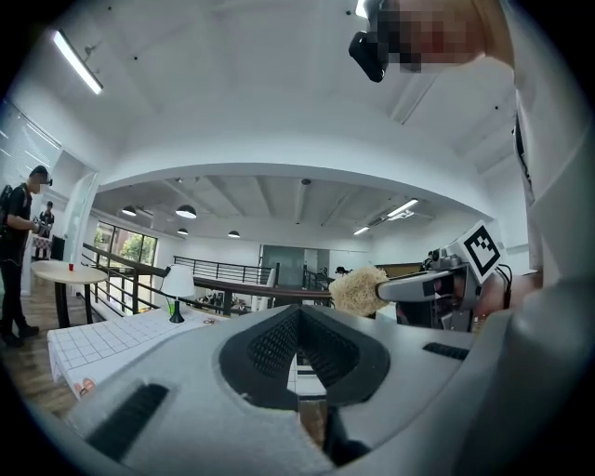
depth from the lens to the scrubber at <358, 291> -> 19 centimetres
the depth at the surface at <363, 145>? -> 144 centimetres
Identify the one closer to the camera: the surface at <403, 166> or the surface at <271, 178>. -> The surface at <403, 166>
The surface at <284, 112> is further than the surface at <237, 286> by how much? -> 34 centimetres
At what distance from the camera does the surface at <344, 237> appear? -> 608 centimetres
